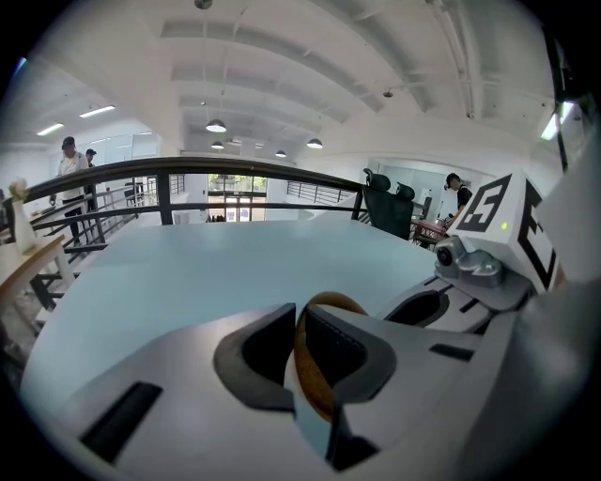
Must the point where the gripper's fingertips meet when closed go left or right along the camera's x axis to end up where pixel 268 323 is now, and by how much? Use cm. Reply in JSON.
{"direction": "left", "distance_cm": 2.7}

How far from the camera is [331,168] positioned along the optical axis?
16.612 ft

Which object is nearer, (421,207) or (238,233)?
(238,233)

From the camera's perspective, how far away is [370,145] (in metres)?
3.779

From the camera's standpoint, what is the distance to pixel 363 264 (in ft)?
1.174

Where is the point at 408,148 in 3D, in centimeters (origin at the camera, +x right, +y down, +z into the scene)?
(309.4, -253.5, 304.0)

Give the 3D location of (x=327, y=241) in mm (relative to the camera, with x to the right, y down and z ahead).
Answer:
(91, 13, 470)

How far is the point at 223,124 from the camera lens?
104.12 inches

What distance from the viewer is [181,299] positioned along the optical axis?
0.172 meters

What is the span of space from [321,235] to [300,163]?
21.005ft

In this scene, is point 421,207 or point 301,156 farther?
point 301,156

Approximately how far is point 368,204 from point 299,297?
824 millimetres

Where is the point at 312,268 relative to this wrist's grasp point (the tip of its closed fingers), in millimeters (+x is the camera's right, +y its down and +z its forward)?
(19, 15, 203)

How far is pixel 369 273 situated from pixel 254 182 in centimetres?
664.8

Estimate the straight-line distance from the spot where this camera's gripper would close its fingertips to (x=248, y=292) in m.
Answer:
0.149

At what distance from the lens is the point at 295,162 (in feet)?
20.371

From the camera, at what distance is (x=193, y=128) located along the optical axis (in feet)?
11.411

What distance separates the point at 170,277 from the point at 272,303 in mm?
199

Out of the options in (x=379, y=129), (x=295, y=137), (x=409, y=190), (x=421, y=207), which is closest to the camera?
(x=409, y=190)

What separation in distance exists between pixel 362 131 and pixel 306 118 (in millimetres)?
1882

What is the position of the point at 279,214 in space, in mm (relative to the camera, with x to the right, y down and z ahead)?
(-722, -815, 4876)

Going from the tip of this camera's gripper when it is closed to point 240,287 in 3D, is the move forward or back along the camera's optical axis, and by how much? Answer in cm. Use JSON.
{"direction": "forward", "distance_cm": 11.6}

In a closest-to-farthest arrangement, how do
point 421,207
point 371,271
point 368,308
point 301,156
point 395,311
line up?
1. point 395,311
2. point 368,308
3. point 371,271
4. point 421,207
5. point 301,156

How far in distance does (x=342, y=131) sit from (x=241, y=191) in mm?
4774

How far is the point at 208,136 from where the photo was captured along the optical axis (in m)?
4.055

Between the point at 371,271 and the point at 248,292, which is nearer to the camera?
the point at 248,292

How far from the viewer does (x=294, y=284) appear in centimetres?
25.6
